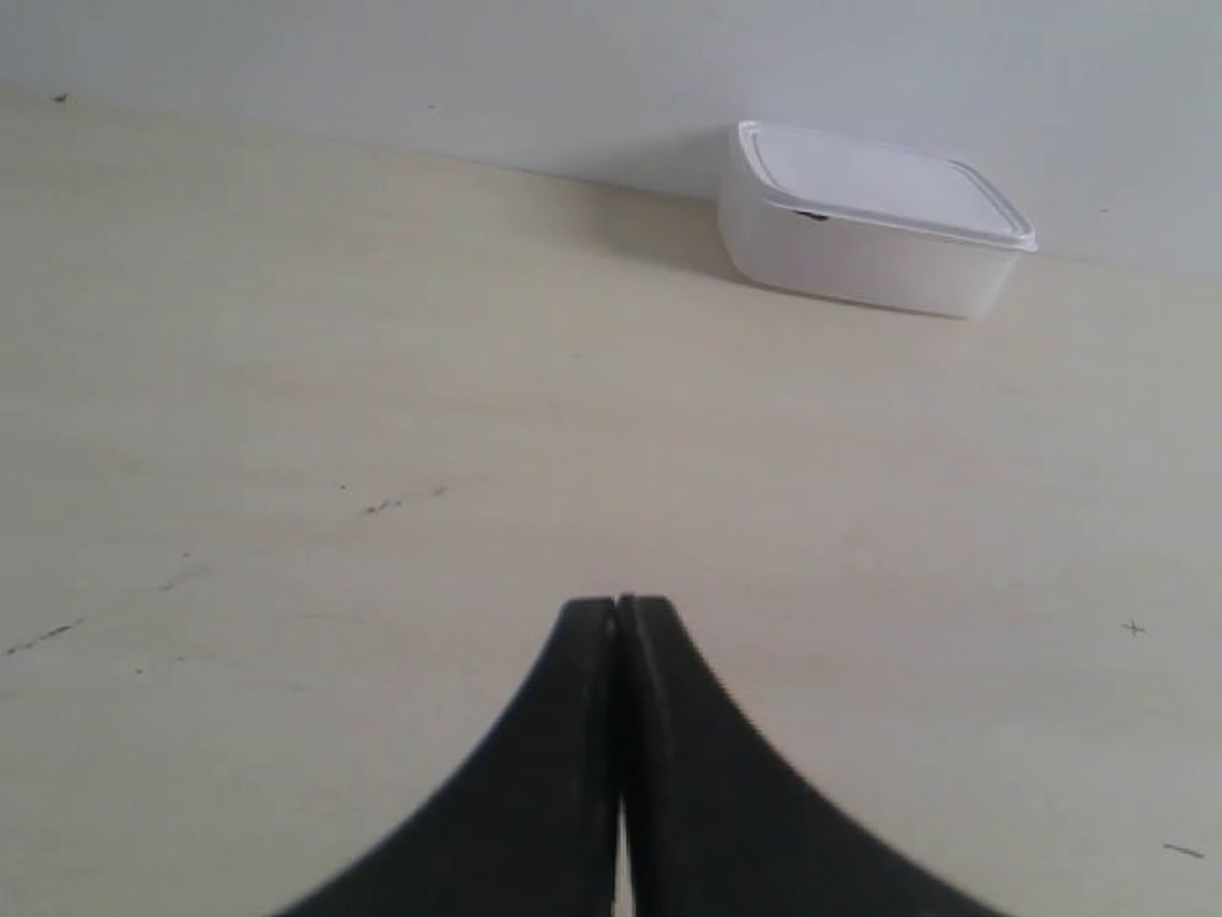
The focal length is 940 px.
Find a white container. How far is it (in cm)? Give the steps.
Position in the image: (869, 247)
Endpoints: (720, 195), (1027, 255)
Apparent span = sqrt((1027 - 720)^2 + (255 - 195)^2) = 313 px
Physical span: about 19.3 cm
Distance from the camera = focal length * physical span / apparent span = 940 * 19.3 / 313 = 58.0 cm
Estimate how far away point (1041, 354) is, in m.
0.59
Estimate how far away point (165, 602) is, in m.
0.32
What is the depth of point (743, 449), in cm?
45.0
